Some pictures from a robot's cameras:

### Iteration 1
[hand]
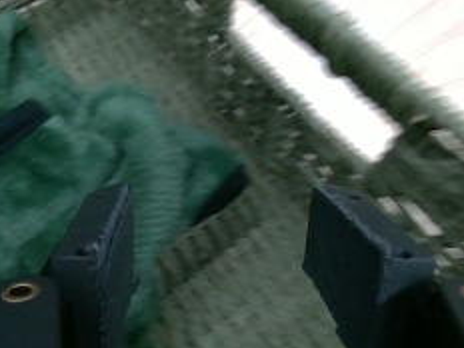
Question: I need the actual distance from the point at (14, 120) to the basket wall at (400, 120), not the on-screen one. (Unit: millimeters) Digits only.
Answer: 130

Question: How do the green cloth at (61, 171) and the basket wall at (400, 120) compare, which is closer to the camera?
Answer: basket wall


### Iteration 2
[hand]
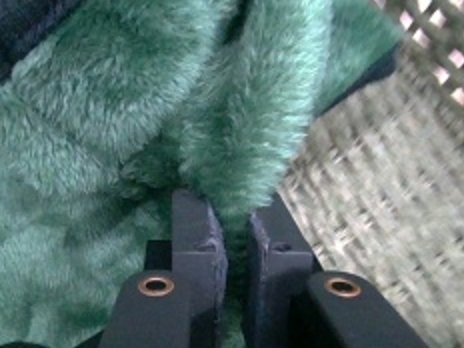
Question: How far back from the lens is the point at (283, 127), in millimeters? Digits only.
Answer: 90

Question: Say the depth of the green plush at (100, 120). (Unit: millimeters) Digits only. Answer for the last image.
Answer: 110

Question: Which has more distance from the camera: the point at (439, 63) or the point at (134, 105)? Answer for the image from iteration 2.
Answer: point at (439, 63)

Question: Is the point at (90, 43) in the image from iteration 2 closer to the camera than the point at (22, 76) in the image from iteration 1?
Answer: yes

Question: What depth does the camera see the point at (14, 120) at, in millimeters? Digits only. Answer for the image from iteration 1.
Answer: 153

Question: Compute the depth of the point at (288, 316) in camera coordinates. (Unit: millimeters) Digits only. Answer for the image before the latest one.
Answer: 204

